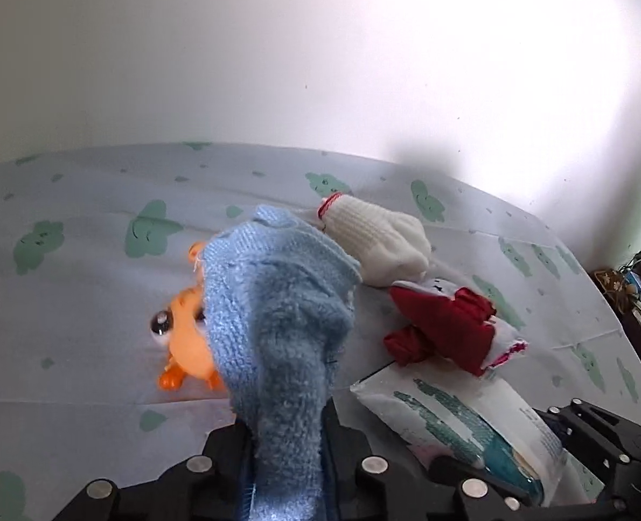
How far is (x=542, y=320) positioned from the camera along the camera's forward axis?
287 mm

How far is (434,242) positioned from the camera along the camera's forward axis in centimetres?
32.4

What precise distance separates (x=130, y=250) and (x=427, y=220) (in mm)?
295

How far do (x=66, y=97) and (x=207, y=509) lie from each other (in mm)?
395

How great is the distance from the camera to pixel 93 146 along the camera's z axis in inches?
11.74

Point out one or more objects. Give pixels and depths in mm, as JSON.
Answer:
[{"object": "orange toy animal", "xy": [183, 340], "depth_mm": 126}, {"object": "fluffy blue sock", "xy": [280, 327], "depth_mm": 80}]

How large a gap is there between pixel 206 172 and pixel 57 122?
0.199 metres

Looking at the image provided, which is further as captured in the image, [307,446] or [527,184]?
[527,184]

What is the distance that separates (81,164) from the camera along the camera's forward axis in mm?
270

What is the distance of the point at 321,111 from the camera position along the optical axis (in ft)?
1.164

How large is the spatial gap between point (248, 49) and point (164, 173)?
0.155 m

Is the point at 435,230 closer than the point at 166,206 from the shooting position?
No

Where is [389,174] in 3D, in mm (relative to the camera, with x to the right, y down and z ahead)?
(86, -108, 397)

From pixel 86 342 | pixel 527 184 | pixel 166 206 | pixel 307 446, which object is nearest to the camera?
pixel 307 446

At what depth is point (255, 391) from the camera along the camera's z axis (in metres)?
0.081

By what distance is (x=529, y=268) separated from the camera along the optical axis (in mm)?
363

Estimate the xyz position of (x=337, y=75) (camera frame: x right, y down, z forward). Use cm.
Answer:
(2.4, -20.8, 32.8)

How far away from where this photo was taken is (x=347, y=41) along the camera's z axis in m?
0.302
